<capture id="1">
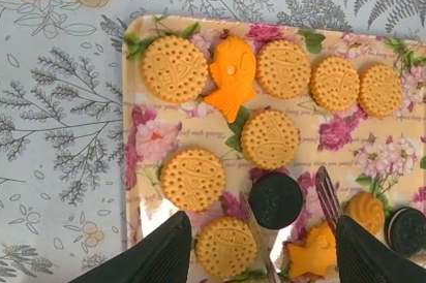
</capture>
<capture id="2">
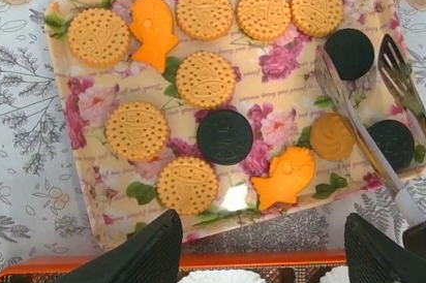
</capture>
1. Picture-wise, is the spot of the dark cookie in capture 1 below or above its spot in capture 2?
below
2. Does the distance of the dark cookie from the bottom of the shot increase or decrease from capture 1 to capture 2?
increase
